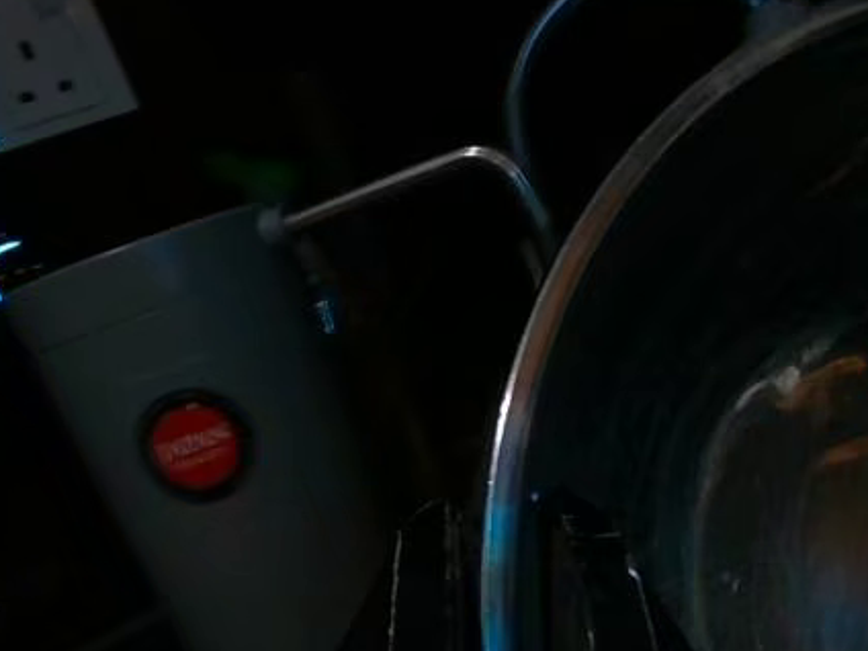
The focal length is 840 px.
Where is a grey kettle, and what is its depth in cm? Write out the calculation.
Pixel: (209, 516)
Edges: (128, 538), (350, 420)
Size in pixels = sqrt((350 - 128)**2 + (538 - 420)**2) = 251 px
Physical size ~ 11.5 cm
Depth = focal length * physical size / size in pixels = 840 * 11.5 / 251 = 38.5 cm
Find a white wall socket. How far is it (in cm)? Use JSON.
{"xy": [25, 54], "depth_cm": 40.1}
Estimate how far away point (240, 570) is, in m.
0.37
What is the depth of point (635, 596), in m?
0.08
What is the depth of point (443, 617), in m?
0.08
